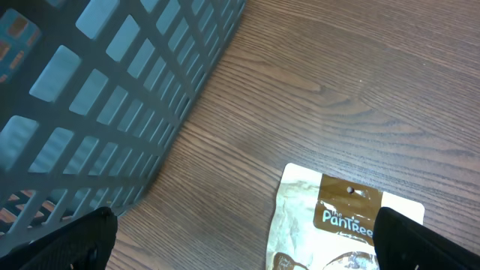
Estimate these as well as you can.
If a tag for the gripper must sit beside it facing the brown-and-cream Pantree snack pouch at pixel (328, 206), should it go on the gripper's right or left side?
right
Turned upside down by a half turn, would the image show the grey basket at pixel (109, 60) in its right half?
yes
